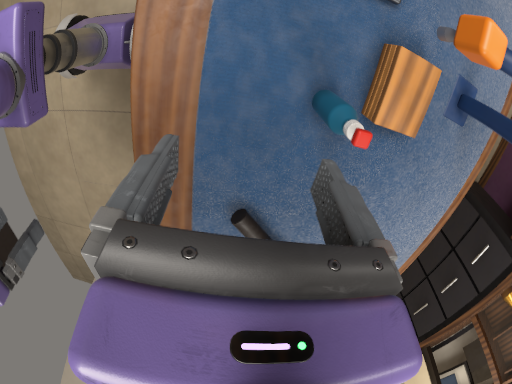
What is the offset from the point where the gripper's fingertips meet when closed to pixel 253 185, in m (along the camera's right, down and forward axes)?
(-0.002, 0.002, 0.451)

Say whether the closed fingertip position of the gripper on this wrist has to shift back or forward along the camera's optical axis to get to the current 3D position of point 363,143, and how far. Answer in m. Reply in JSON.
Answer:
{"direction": "forward", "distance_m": 0.159}

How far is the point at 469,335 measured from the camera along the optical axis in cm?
128.7

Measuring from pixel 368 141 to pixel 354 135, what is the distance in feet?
0.08

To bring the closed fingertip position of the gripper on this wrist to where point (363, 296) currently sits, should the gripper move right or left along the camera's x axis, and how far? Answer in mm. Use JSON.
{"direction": "right", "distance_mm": 37}

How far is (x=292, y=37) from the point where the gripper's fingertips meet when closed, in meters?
0.38

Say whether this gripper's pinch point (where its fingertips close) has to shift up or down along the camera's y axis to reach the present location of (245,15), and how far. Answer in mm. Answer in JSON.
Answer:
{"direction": "up", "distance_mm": 323}

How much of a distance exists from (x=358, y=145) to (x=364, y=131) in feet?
0.08

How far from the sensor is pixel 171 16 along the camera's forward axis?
1.168ft

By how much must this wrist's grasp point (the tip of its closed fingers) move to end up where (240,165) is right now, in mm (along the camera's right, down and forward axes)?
(-34, -47, 413)

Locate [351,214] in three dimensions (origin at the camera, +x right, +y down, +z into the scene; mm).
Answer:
(47, 11, 106)

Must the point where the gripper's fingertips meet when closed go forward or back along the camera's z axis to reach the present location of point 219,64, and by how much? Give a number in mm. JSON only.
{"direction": "forward", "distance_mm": 264}

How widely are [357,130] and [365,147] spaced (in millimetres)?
30

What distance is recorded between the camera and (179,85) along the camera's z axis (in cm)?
45.3

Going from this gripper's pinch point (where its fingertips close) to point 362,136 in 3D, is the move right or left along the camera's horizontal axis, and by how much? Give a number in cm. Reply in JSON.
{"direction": "right", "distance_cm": 15.9}

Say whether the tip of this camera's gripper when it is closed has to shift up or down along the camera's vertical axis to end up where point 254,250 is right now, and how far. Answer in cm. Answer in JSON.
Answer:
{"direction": "down", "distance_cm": 3.6}

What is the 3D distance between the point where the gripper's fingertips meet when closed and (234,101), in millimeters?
363

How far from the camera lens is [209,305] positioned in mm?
48

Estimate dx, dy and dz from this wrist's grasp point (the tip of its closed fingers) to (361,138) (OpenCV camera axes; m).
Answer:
(0.158, -0.059, 0.154)

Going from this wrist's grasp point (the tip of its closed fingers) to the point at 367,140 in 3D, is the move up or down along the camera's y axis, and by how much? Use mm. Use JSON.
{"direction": "up", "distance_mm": 58}
